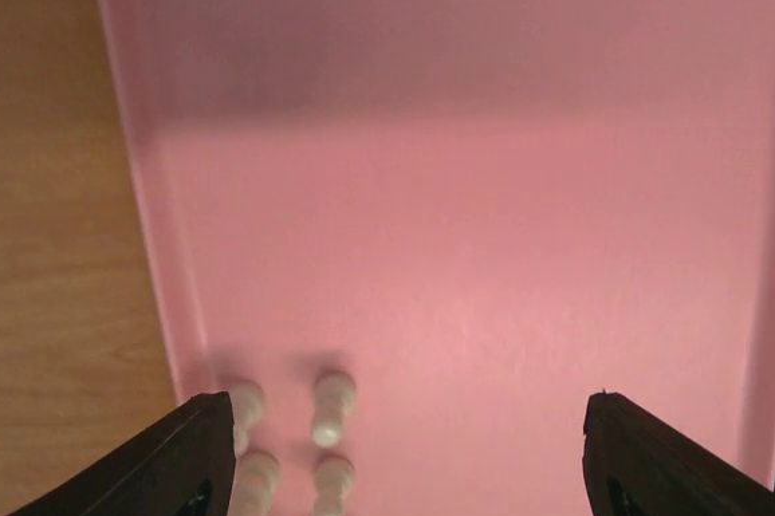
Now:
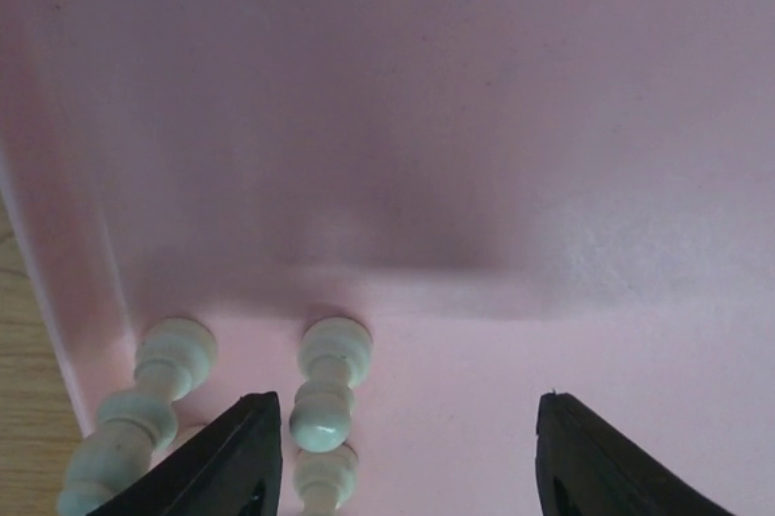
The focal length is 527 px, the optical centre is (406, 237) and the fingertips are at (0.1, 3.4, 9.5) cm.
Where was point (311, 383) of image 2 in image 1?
[320, 412]
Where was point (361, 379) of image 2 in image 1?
[351, 409]
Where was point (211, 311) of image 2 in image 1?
[259, 369]
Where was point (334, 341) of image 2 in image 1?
[333, 386]
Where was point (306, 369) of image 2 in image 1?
[317, 405]
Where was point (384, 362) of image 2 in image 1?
[366, 400]
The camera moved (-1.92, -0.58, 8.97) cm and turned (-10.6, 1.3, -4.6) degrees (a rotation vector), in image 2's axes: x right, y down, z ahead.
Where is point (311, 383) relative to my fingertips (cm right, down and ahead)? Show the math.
Same point in image 1: (320, 412)
Lens distortion: small
Without the rotation = (320, 412) rotated by (10.6, -1.3, 4.6) degrees = (302, 302)
Shift in y = 302 − 383 = -81 px
Pixels from centre = 302 − 237 = 65 px
Depth = (focal length × move down − pixels from centre × move ahead) ÷ shift = (527 × (-0.58) − 65 × 8.97) ÷ (-81) = (-305.66 − 583.05) ÷ (-81) = -888.71 ÷ (-81) = 11.0 cm
Right of the camera = (x − centre x) × depth ÷ focal length = (311 − 406) × 11.0 ÷ 527 = -2.0 cm
Down from the camera = (y − centre y) × depth ÷ focal length = (383 − 237) × 11.0 ÷ 527 = 3.0 cm
Offset = (right, down, depth) − fingertips = (-2.0, 3.0, 11.0) − (0.1, 3.4, 9.5) = (-2.1, -0.4, 1.5) cm
Would the fingertips close on that exact spot? maybe
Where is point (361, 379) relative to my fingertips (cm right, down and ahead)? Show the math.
Same point in image 1: (351, 409)
Lens distortion: small
Without the rotation = (351, 409) rotated by (10.6, -1.3, 4.6) degrees = (332, 301)
Shift in y = 301 − 379 = -78 px
Pixels from centre = 301 − 237 = 64 px
Depth = (focal length × move down − pixels from centre × move ahead) ÷ shift = (527 × (-0.58) − 64 × 8.97) ÷ (-78) = (-305.66 − 574.08) ÷ (-78) = -879.74 ÷ (-78) = 11.3 cm
Right of the camera = (x − centre x) × depth ÷ focal length = (361 − 406) × 11.3 ÷ 527 = -1.0 cm
Down from the camera = (y − centre y) × depth ÷ focal length = (379 − 237) × 11.3 ÷ 527 = 3.0 cm
Offset = (right, down, depth) − fingertips = (-1.0, 3.0, 11.3) − (0.1, 3.4, 9.5) = (-1.1, -0.4, 1.8) cm
Would the fingertips close on that exact spot? no
